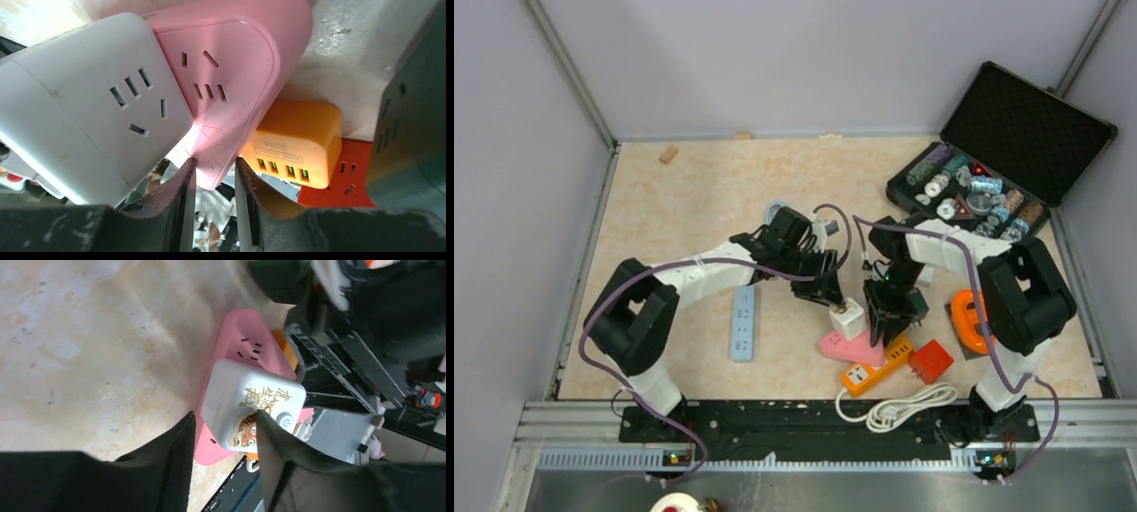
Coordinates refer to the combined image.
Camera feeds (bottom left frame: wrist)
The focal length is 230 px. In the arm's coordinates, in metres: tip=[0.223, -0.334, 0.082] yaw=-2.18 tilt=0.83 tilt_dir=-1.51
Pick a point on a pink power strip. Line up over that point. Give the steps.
Pink power strip: at (247, 328)
Going straight down, the gripper lands at: (226, 415)
Error right in the picture ~ 0.058 m
Error up in the picture ~ 0.046 m
Picture right, in the arm's axes = (cos(yaw), sin(yaw)) = (cos(-2.18), sin(-2.18)) = (-0.572, -0.820)
Picture up, in the arm's axes = (-sin(yaw), cos(yaw)) = (0.820, -0.572)
Move = error right * picture right + error up * picture up = 0.058 * (-0.572, -0.820) + 0.046 * (0.820, -0.572) = (0.005, -0.074) m
Target = tip + move = (0.223, -0.334) + (0.005, -0.074) = (0.228, -0.408) m
Length of the move = sqrt(0.005**2 + (-0.074)**2) = 0.074 m
Already lined up (within 0.02 m)? 0.074 >= 0.02, so no
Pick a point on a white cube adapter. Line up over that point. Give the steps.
White cube adapter: at (247, 391)
Going straight down, the gripper lands at: (226, 415)
Error right in the picture ~ 0.011 m
Error up in the picture ~ 0.016 m
Picture right, in the arm's axes = (cos(yaw), sin(yaw)) = (cos(-2.18), sin(-2.18)) = (-0.572, -0.820)
Picture up, in the arm's axes = (-sin(yaw), cos(yaw)) = (0.820, -0.572)
Move = error right * picture right + error up * picture up = 0.011 * (-0.572, -0.820) + 0.016 * (0.820, -0.572) = (0.007, -0.018) m
Target = tip + move = (0.223, -0.334) + (0.007, -0.018) = (0.230, -0.352) m
Length of the move = sqrt(0.007**2 + (-0.018)**2) = 0.019 m
Already lined up (within 0.02 m)? 0.019 < 0.02, so yes
